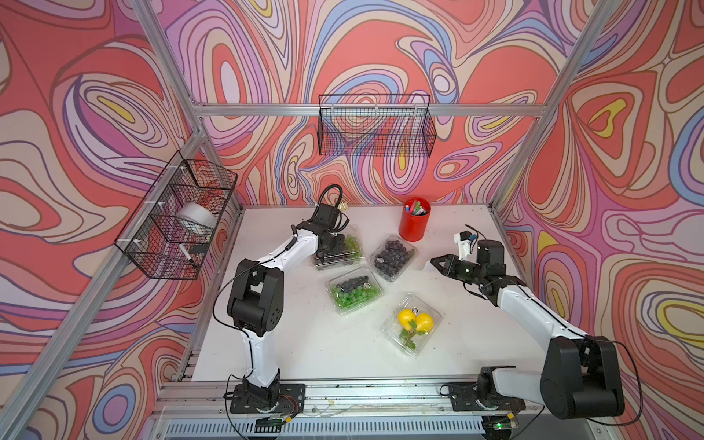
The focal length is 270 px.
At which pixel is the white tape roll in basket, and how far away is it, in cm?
(198, 214), 75.4 cm
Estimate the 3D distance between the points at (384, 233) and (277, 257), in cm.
62.9
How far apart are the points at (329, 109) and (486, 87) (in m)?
0.52
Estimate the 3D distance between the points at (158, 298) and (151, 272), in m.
0.13
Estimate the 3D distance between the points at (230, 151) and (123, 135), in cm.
39.9
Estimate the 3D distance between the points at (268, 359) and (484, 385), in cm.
53.0
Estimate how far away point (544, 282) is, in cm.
95.0
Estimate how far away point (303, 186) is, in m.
1.19
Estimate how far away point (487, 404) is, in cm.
71.0
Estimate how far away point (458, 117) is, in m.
0.95
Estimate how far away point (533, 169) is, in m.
1.02
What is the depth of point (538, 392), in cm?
50.1
